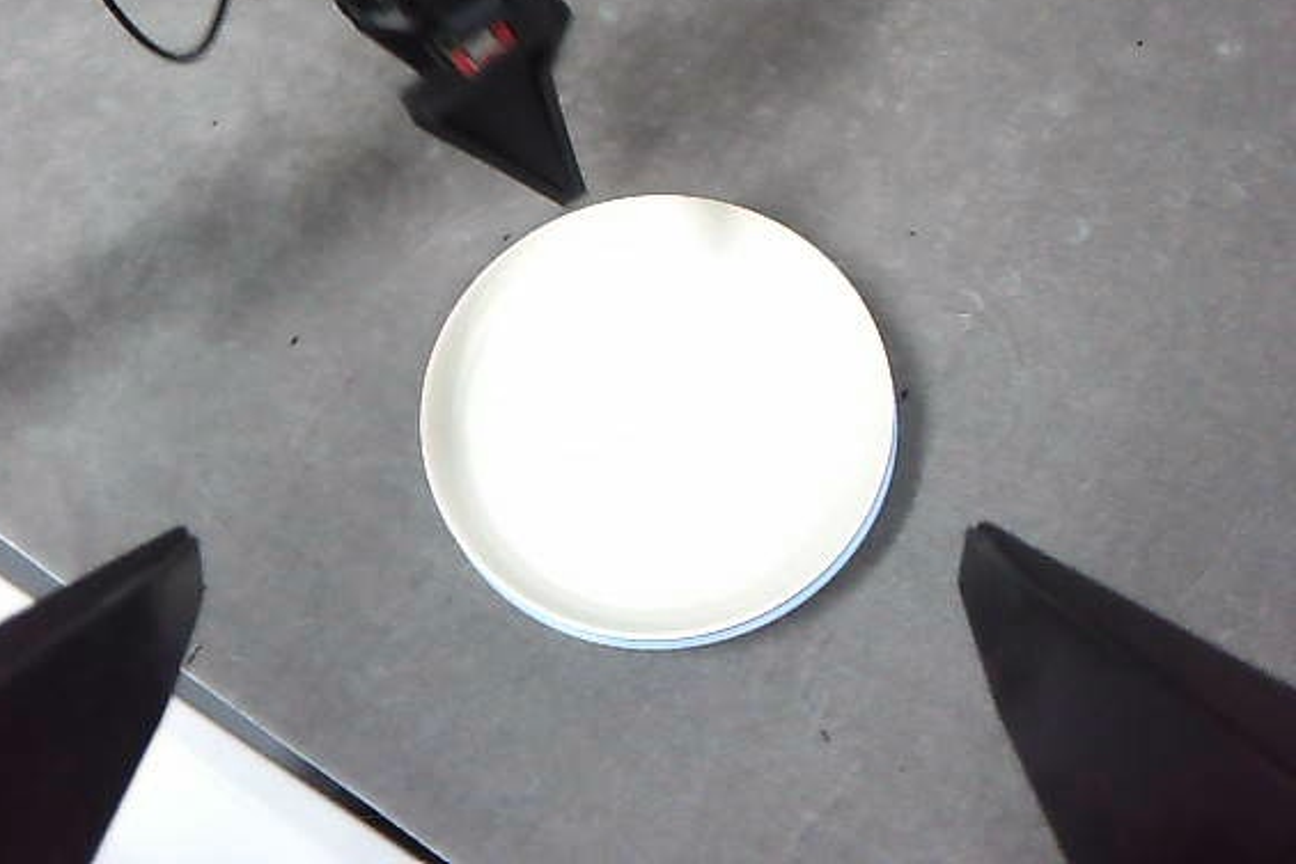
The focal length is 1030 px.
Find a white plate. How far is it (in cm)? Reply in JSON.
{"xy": [654, 409], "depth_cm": 46.6}
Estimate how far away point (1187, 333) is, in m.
0.446
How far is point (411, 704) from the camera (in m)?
0.423
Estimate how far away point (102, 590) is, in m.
0.104
